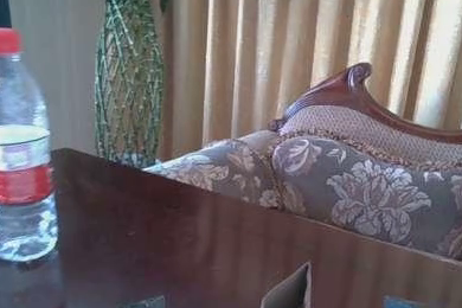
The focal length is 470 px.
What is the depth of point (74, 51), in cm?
272.4
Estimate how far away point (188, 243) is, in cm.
49.9
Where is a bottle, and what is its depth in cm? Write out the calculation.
Location: (6, 97)
Endpoints: (2, 28), (23, 261)
Apparent size = sqrt((23 - 2)**2 + (261 - 28)**2) = 234 px
Physical size ~ 20.7 cm
Depth = focal length * physical size / apparent size = 470 * 20.7 / 234 = 41.6 cm
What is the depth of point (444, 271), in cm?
46.7
